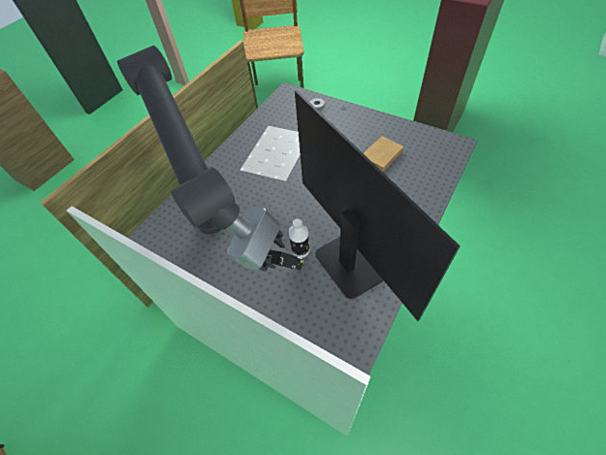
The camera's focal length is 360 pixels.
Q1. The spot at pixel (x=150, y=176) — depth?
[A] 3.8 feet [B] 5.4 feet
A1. [B]

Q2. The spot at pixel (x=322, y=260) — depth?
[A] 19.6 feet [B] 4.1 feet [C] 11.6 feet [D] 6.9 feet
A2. [B]

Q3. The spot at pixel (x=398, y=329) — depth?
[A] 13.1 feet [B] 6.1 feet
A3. [B]

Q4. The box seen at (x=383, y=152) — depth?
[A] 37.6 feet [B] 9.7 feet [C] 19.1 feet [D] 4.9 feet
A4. [D]

